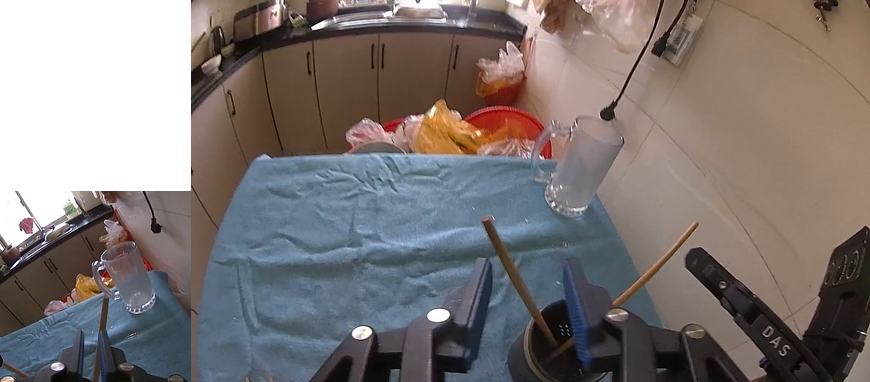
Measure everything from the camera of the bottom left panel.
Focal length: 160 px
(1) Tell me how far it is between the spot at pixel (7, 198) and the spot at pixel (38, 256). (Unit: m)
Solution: ~1.030 meters
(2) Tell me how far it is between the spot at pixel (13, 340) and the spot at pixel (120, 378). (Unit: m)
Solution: ~0.578 meters
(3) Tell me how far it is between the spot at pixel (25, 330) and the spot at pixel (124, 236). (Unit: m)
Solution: ~0.890 meters
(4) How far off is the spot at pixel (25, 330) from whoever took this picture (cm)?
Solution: ~54.4 centimeters
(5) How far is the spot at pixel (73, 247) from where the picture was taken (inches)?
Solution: ~53.2 inches
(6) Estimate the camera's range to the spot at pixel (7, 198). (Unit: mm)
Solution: ~1578 millimeters
